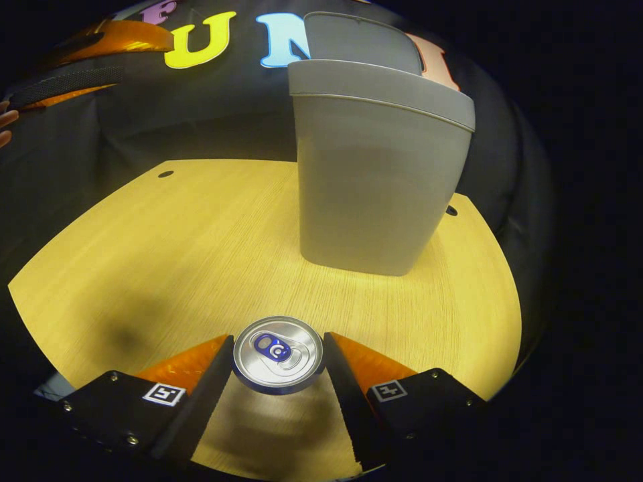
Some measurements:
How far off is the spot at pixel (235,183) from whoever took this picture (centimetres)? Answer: 47.1cm.
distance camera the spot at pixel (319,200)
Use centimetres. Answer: 22.6cm.
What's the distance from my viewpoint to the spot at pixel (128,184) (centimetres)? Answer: 45.4cm.
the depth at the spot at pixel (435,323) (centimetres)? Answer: 25.6cm.
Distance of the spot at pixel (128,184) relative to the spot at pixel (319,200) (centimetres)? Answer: 66.4cm.
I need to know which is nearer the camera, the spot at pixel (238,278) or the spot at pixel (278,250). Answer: The spot at pixel (238,278).
